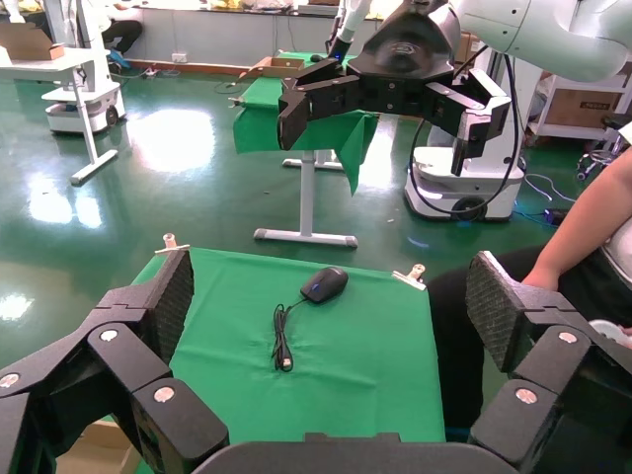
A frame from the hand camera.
- Work out how far the surface at <457, 312> is from the camera's viewpoint.
- 81.9cm
- What's the distance to the surface at <276, 270> from the camera position?
- 90.1cm
- Is the surface at <341, 215> at less than 510cm from the camera? Yes or no?
- yes
